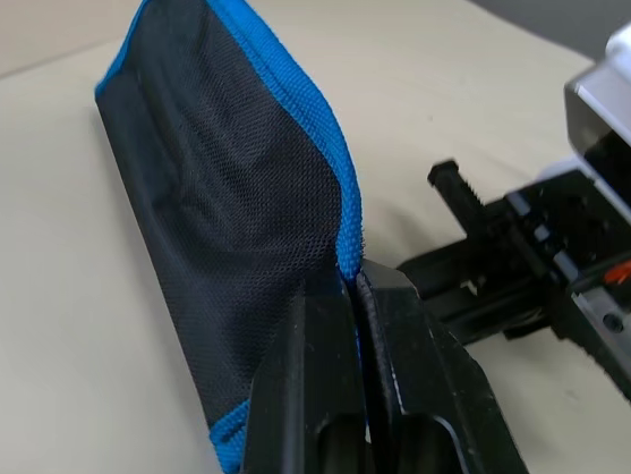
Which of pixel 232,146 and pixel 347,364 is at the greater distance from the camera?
pixel 232,146
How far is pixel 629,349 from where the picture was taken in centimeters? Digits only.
13.0
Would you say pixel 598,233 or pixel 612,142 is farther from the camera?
pixel 598,233
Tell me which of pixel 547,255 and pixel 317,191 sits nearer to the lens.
pixel 317,191
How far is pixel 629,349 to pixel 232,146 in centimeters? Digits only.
12.9
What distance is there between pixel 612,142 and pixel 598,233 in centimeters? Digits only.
3.5
